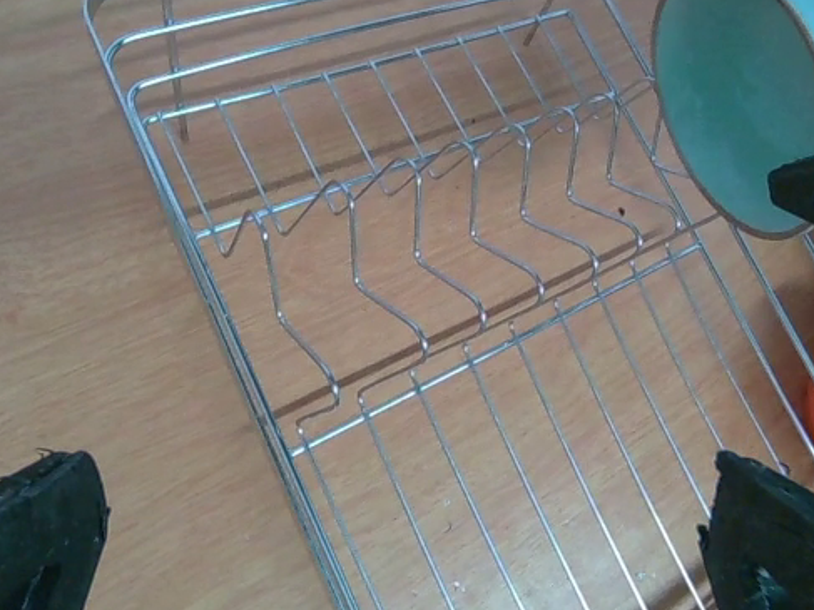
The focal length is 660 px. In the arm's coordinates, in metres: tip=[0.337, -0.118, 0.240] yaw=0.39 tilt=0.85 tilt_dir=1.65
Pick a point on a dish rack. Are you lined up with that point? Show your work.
Dish rack: at (498, 336)
Spot straight below the gripper: (239, 494)
Error right in the picture ≈ 0.134 m
Error up in the picture ≈ 0.086 m
Picture right, in the arm's axes = (cos(yaw), sin(yaw)) = (cos(0.39), sin(0.39)) = (0.925, 0.380)
Picture up, in the arm's axes = (-sin(yaw), cos(yaw)) = (-0.380, 0.925)
Move = error right * picture right + error up * picture up = 0.134 * (0.925, 0.380) + 0.086 * (-0.380, 0.925) = (0.091, 0.130) m
Target = tip + move = (0.337, -0.118) + (0.091, 0.130) = (0.428, 0.012) m
Distance to move = sqrt(0.091^2 + 0.130^2) = 0.159 m
Lined up (within 0.02 m)? 0.159 >= 0.02, so no
